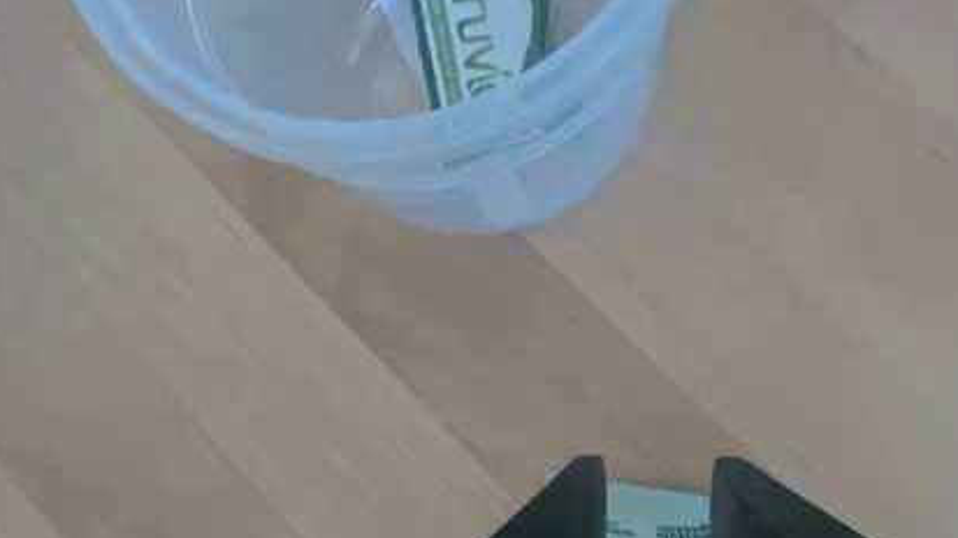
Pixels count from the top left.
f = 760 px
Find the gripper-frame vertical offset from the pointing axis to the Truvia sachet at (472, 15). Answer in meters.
Up: 0.074 m
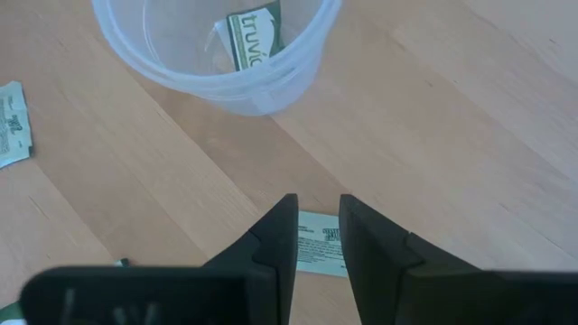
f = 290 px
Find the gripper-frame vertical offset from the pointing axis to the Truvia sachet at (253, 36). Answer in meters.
Up: 0.065 m
